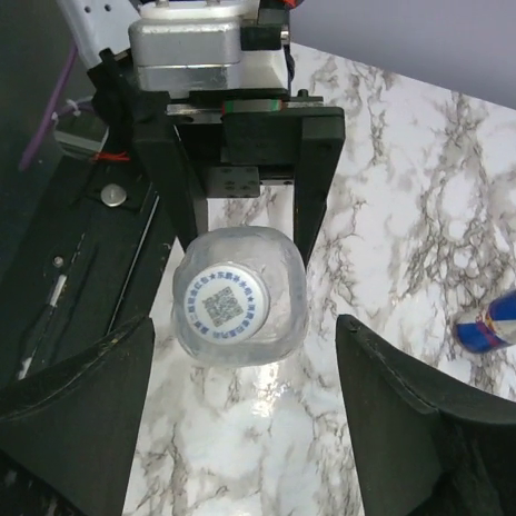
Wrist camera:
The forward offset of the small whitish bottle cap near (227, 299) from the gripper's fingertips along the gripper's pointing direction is 0.4 in.
